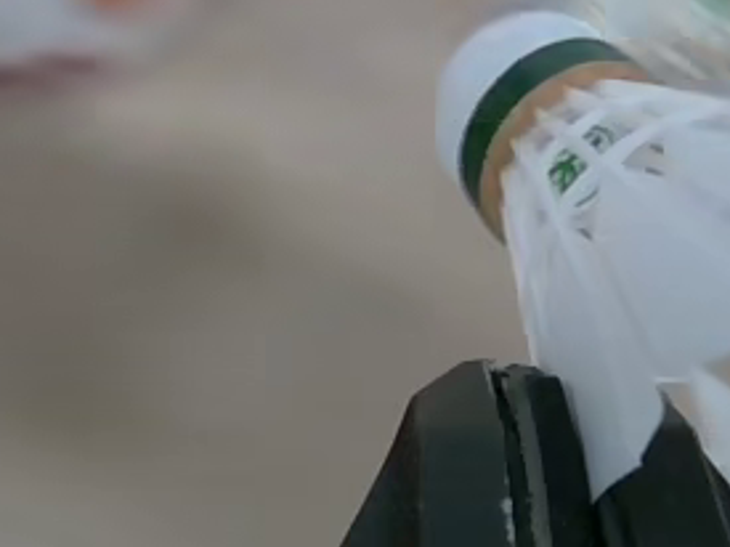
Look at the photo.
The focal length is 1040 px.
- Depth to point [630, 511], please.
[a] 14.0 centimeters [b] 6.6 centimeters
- b
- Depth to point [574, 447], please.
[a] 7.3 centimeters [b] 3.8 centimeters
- a
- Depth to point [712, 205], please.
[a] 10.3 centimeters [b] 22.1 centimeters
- a
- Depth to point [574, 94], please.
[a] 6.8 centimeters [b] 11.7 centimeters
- b
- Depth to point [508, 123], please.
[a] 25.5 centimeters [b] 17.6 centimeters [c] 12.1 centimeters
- c
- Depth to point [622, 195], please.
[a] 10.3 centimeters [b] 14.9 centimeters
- a
